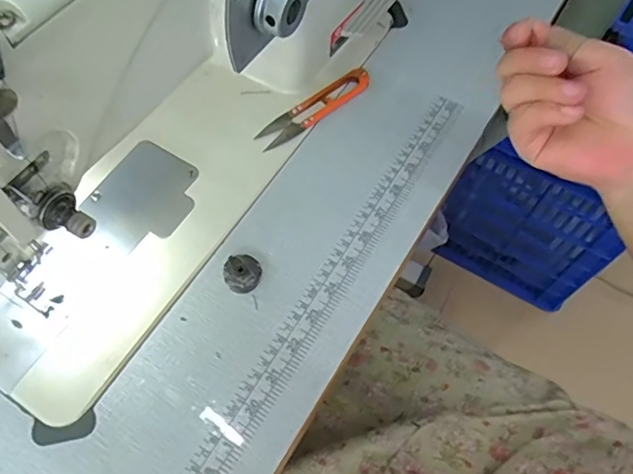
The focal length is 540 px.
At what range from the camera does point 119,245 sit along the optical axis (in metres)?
0.410

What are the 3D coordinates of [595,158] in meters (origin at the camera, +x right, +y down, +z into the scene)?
(0.165, -0.047, 0.335)

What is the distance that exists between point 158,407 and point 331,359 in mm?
122

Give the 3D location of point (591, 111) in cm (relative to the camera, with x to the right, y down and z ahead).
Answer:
(16.2, -7.4, 33.4)

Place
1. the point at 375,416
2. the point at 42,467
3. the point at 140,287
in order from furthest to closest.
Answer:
the point at 375,416
the point at 140,287
the point at 42,467

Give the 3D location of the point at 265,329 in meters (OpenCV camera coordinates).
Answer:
(-0.037, 0.066, 0.386)

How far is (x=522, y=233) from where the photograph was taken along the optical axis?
3.627ft

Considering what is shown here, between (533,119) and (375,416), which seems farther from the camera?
(375,416)

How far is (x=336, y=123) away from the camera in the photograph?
1.549 feet

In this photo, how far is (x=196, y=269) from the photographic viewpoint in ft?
1.332

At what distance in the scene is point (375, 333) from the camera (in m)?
0.590

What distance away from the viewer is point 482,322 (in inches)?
48.09

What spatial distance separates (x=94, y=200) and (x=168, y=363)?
153mm

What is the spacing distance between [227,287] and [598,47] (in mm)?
284

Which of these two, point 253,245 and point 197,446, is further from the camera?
point 253,245

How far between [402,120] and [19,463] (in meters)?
0.393

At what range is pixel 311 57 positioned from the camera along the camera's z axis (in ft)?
1.567

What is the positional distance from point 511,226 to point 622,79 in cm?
80.8

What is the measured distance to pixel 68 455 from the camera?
13.38 inches

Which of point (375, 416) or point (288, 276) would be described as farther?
point (375, 416)

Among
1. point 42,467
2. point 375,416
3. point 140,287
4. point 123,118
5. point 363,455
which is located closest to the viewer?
point 123,118

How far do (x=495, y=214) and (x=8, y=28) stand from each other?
1009 mm

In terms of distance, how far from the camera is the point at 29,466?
0.337 m
